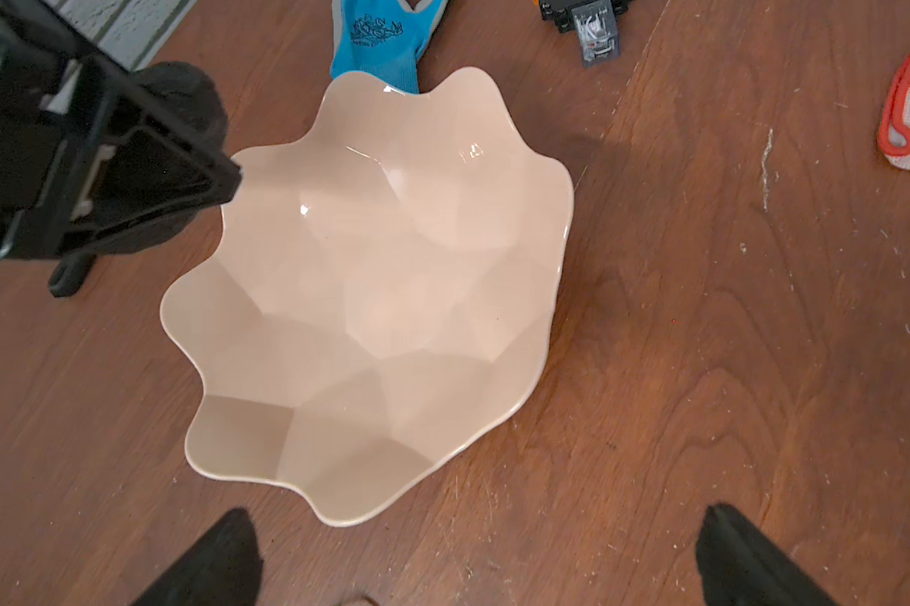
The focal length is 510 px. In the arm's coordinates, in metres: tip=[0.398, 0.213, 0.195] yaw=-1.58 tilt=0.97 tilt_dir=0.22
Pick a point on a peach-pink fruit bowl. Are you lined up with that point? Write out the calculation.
Peach-pink fruit bowl: at (378, 287)
Spot straight below the gripper: (594, 520)
Gap right in the image ≈ -0.129 m
Gap up in the image ≈ 0.134 m
Image right, in the arm's axes = (cos(yaw), sin(yaw)) = (cos(-1.58), sin(-1.58)) = (-0.009, -1.000)
Image up, in the arm's axes = (-sin(yaw), cos(yaw)) = (1.000, -0.009)
Move = gap right × image right + gap up × image up = -0.129 × (-0.009, -1.000) + 0.134 × (1.000, -0.009) = (0.135, 0.128) m
New position = tip + move = (0.398, 0.213) + (0.135, 0.128) = (0.533, 0.341) m
Distance to move = √(0.135² + 0.128²) = 0.186 m
Lined up (within 0.02 m)? 0.186 ≥ 0.02, so no
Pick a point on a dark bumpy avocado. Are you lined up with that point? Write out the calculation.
Dark bumpy avocado: at (191, 104)
Spot straight below the gripper: (594, 520)
Gap right in the image ≈ -0.129 m
Gap up in the image ≈ 0.149 m
Image right, in the arm's axes = (cos(yaw), sin(yaw)) = (cos(-1.58), sin(-1.58)) = (-0.009, -1.000)
Image up, in the arm's axes = (-sin(yaw), cos(yaw)) = (1.000, -0.009)
Move = gap right × image right + gap up × image up = -0.129 × (-0.009, -1.000) + 0.149 × (1.000, -0.009) = (0.150, 0.128) m
New position = tip + move = (0.398, 0.213) + (0.150, 0.128) = (0.548, 0.341) m
Distance to move = √(0.150² + 0.128²) = 0.197 m
Lined up (within 0.02 m)? 0.197 ≥ 0.02, so no
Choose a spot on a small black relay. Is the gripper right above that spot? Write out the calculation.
Small black relay: at (590, 6)
Spot straight below the gripper: (594, 520)
Gap right in the image ≈ 0.034 m
Gap up in the image ≈ 0.308 m
Image right, in the arm's axes = (cos(yaw), sin(yaw)) = (cos(-1.58), sin(-1.58)) = (-0.009, -1.000)
Image up, in the arm's axes = (-sin(yaw), cos(yaw)) = (1.000, -0.009)
Move = gap right × image right + gap up × image up = 0.034 × (-0.009, -1.000) + 0.308 × (1.000, -0.009) = (0.308, -0.037) m
New position = tip + move = (0.398, 0.213) + (0.308, -0.037) = (0.706, 0.176) m
Distance to move = √(0.308² + (-0.037)²) = 0.310 m
Lined up (within 0.02 m)? 0.310 ≥ 0.02, so no
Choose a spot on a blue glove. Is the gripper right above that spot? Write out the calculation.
Blue glove: at (386, 13)
Spot straight below the gripper: (594, 520)
Gap right in the image ≈ -0.138 m
Gap up in the image ≈ 0.377 m
Image right, in the arm's axes = (cos(yaw), sin(yaw)) = (cos(-1.58), sin(-1.58)) = (-0.009, -1.000)
Image up, in the arm's axes = (-sin(yaw), cos(yaw)) = (1.000, -0.009)
Move = gap right × image right + gap up × image up = -0.138 × (-0.009, -1.000) + 0.377 × (1.000, -0.009) = (0.378, 0.135) m
New position = tip + move = (0.398, 0.213) + (0.378, 0.135) = (0.776, 0.348) m
Distance to move = √(0.378² + 0.135²) = 0.401 m
Lined up (within 0.02 m)? 0.401 ≥ 0.02, so no
